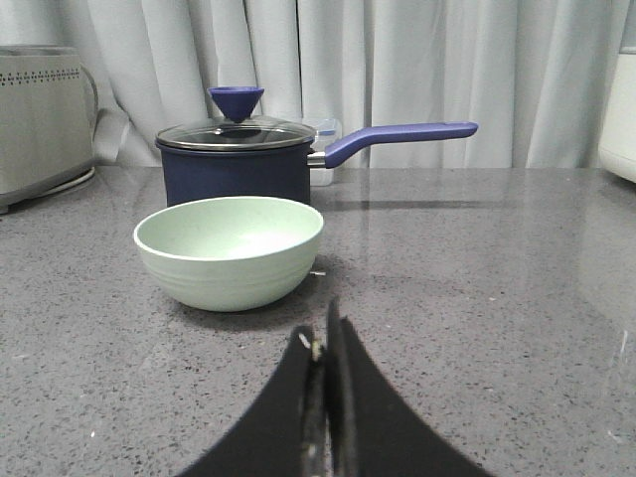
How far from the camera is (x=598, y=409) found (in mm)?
243

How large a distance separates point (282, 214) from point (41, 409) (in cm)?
22.1

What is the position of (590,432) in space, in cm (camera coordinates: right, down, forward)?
(12.6, 9.6, 22.9)

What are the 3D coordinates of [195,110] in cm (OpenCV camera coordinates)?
(-19.4, -17.9, 74.7)

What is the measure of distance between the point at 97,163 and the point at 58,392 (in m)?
0.592

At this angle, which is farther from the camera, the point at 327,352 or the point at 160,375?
the point at 160,375

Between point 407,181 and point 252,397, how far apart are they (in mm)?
488

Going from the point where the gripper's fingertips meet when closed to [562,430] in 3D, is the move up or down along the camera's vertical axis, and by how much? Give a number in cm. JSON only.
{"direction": "down", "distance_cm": 6.4}

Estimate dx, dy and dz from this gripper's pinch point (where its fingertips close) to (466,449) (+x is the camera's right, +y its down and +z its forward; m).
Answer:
(0.065, 0.069, 0.105)

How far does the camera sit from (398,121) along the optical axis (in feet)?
2.353

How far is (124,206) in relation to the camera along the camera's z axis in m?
0.624

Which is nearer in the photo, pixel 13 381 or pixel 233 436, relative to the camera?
pixel 233 436

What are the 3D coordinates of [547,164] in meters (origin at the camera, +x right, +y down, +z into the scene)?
(0.334, -0.094, 0.726)

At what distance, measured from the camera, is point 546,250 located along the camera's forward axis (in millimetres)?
433

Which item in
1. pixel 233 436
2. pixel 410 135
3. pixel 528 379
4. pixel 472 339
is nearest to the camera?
pixel 233 436

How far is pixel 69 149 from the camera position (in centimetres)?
62.8

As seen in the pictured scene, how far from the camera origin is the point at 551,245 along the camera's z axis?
17.43 inches

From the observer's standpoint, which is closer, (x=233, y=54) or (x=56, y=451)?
(x=56, y=451)

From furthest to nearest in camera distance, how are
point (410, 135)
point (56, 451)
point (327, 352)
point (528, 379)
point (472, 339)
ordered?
point (410, 135), point (472, 339), point (528, 379), point (56, 451), point (327, 352)

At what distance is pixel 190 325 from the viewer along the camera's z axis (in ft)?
1.095

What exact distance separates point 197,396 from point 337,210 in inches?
13.22

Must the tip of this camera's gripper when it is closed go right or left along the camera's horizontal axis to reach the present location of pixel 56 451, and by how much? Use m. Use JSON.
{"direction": "left", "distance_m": 0.126}

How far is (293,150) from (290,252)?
0.189 meters

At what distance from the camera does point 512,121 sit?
27.97 inches

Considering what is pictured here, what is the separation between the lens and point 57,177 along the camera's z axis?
2.010 ft

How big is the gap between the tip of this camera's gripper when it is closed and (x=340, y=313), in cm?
22.6

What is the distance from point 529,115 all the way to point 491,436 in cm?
59.8
